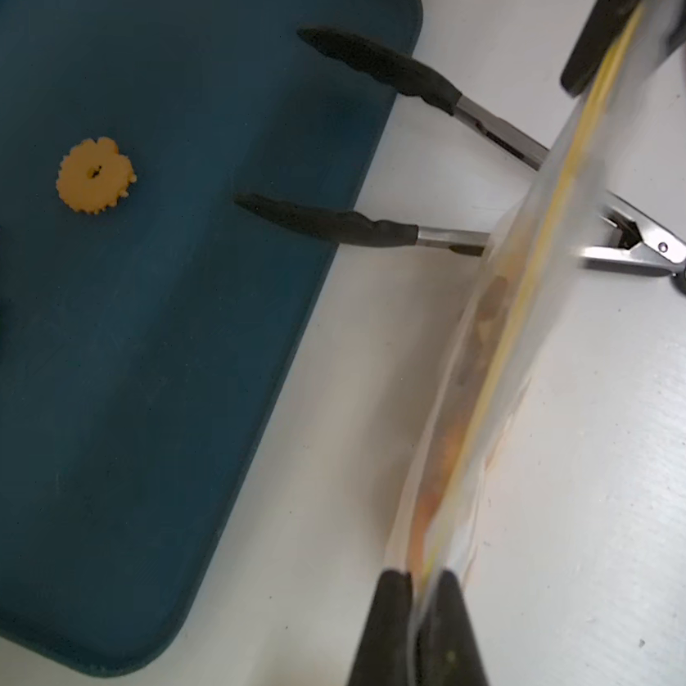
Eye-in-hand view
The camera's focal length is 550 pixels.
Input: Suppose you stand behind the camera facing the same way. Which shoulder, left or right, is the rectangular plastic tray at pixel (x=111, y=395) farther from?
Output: Right.
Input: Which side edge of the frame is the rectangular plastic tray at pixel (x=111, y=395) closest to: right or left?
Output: Left.
